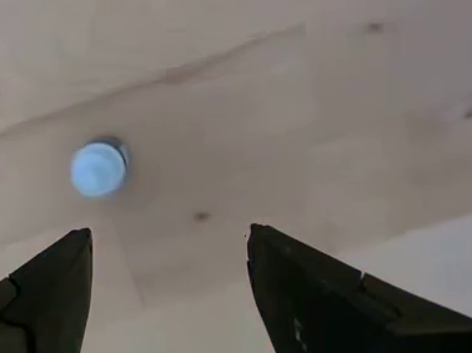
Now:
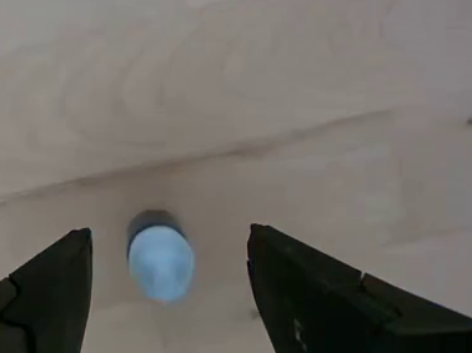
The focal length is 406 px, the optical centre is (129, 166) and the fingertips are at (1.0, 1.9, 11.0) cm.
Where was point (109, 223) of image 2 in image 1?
[66, 152]
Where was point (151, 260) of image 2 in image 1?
[84, 166]
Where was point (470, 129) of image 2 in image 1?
[371, 35]
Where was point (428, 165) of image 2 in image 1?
[337, 71]
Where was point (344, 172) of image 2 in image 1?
[263, 85]
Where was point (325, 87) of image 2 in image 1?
[239, 11]
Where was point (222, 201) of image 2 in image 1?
[160, 122]
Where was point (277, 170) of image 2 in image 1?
[205, 90]
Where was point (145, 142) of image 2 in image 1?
[88, 79]
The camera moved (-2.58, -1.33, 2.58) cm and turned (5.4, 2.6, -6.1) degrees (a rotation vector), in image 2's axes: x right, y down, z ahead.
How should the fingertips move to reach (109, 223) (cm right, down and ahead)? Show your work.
In image 1: (66, 152)
Lens distortion: small
With the camera's turn undone = (66, 152) rotated by (-5.4, -2.6, 6.1) degrees = (47, 183)
Parallax in x = 47 − 109 = -62 px
Pixels from centre = 47 − 129 = -82 px
Depth = (focal length × move right − pixels from centre × move ahead) ÷ parallax = (406 × (-2.58) − (-82) × 2.58) ÷ (-62) = (-1047.48 − (-211.56)) ÷ (-62) = -835.92 ÷ (-62) = 13.5 cm
Right of the camera = (x − centre x) × depth ÷ focal length = (109 − 129) × 13.5 ÷ 406 = -0.7 cm
Down from the camera = (y − centre y) × depth ÷ focal length = (223 − 166) × 13.5 ÷ 406 = 1.9 cm
From the fingertips = (right, down, depth) − fingertips = (-0.7, 1.9, 13.5) − (1.0, 1.9, 11.0) = (-1.7, 0.0, 2.5) cm
Is that point where the fingertips would close? no
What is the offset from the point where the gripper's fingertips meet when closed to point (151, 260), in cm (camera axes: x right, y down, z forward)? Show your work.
In image 1: (84, 166)
Lens distortion: small
With the camera's turn undone = (84, 166) rotated by (-5.4, -2.6, 6.1) degrees = (63, 199)
Parallax in x = 63 − 151 = -88 px
Pixels from centre = 63 − 129 = -66 px
Depth = (focal length × move right − pixels from centre × move ahead) ÷ parallax = (406 × (-2.58) − (-66) × 2.58) ÷ (-88) = (-1047.48 − (-170.28)) ÷ (-88) = -877.2 ÷ (-88) = 10.0 cm
Right of the camera = (x − centre x) × depth ÷ focal length = (151 − 129) × 10.0 ÷ 406 = 0.5 cm
Down from the camera = (y − centre y) × depth ÷ focal length = (260 − 166) × 10.0 ÷ 406 = 2.3 cm
From the fingertips = (right, down, depth) − fingertips = (0.5, 2.3, 10.0) − (1.0, 1.9, 11.0) = (-0.5, 0.4, -1.0) cm
Is that point where the fingertips would close? yes
